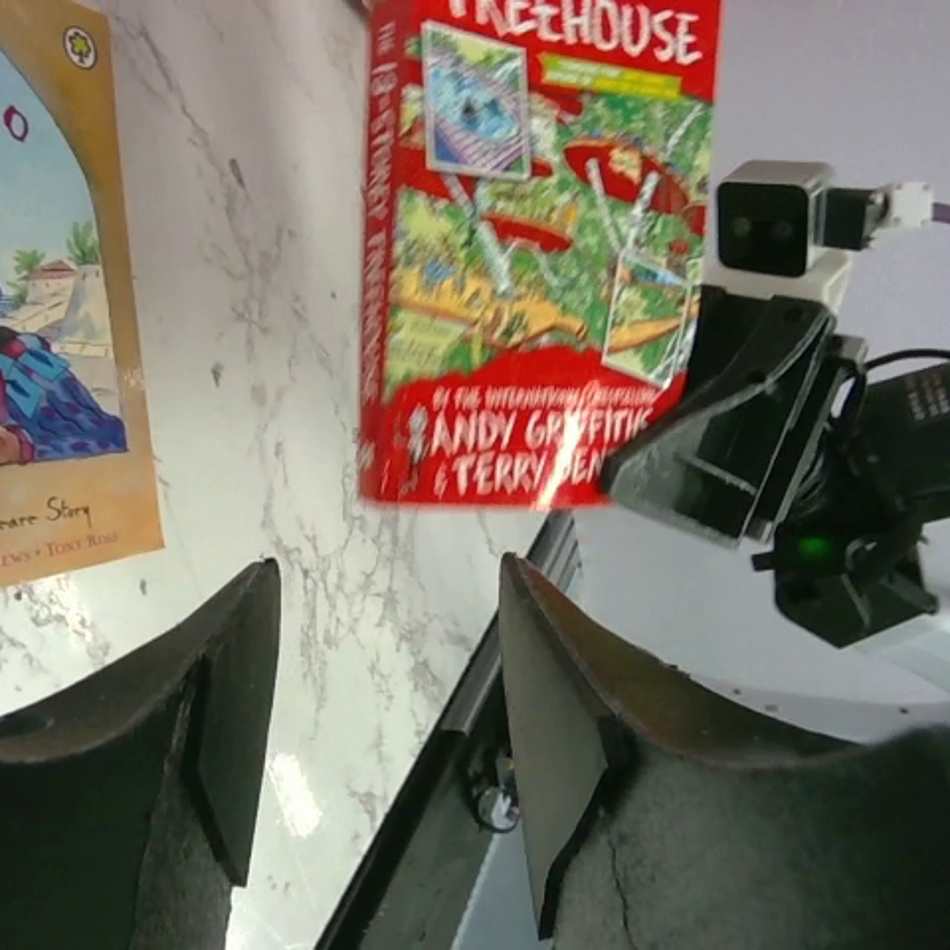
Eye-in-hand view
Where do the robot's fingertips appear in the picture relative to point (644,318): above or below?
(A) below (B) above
A
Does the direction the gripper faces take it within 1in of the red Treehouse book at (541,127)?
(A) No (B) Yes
A
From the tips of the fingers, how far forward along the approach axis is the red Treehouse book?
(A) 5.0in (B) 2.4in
A
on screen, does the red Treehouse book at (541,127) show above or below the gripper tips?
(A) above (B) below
A
